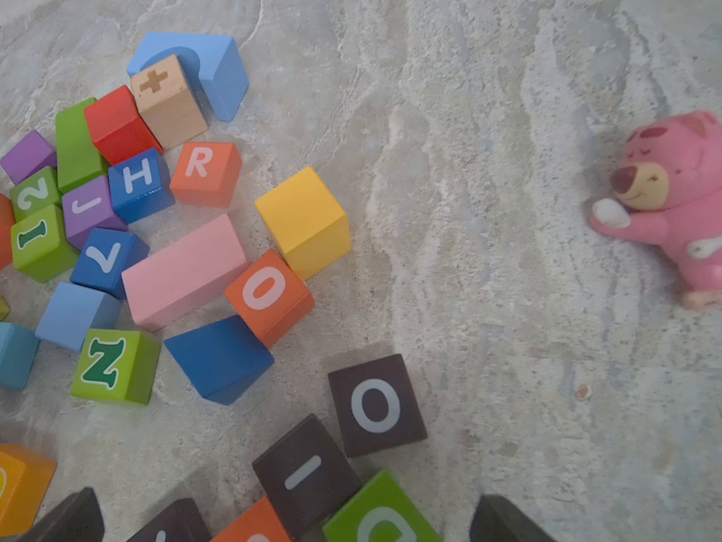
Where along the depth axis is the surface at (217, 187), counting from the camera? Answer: From the viewpoint of this photo, the surface at (217, 187) is 19.3 centimeters away.
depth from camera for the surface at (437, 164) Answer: The picture puts the surface at (437, 164) at a depth of 20.8 centimeters.
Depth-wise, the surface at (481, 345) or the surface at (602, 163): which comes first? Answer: Between the surface at (602, 163) and the surface at (481, 345), the nearer to the camera turns out to be the surface at (481, 345).
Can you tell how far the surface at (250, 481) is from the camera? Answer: From where the picture was taken, the surface at (250, 481) is about 15.3 centimeters away.
